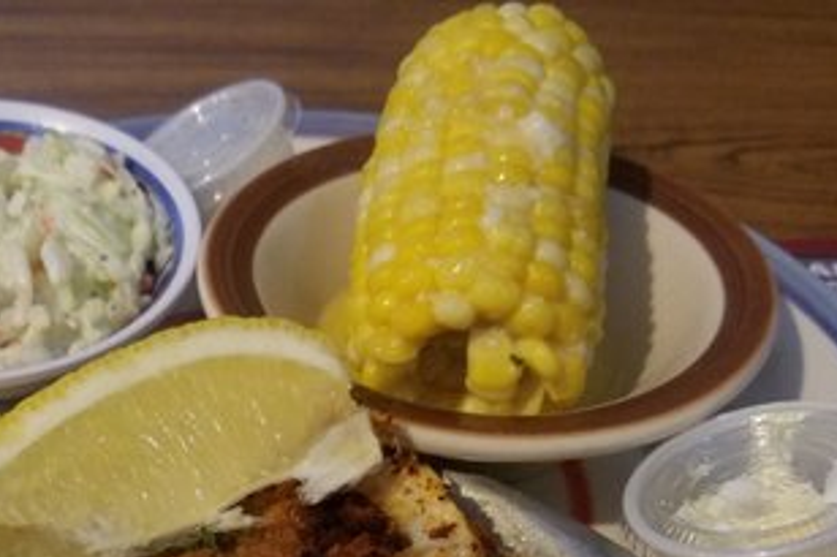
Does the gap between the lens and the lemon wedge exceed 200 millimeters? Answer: Yep.
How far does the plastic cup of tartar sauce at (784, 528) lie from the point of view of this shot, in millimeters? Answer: About 330 millimeters.
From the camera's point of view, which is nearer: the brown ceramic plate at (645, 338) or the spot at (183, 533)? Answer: The spot at (183, 533).
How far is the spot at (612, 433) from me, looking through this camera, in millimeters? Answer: About 348 millimeters.
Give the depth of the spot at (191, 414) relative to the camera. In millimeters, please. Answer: About 326 millimeters.
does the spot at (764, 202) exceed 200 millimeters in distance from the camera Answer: Yep.
